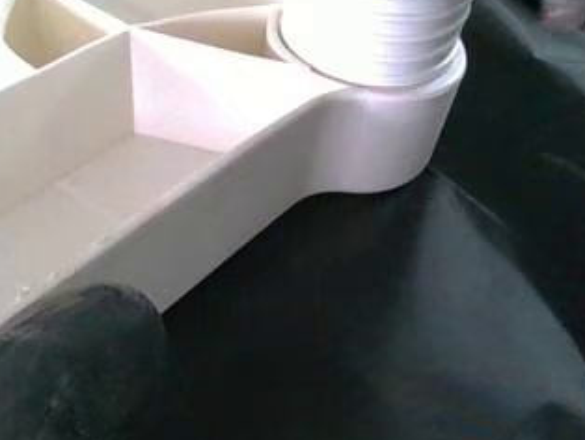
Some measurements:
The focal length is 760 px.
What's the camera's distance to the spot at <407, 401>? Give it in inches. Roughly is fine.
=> 6 inches.
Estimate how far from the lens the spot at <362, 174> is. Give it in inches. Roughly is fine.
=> 7 inches.
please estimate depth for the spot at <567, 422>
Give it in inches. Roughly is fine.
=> 6 inches.
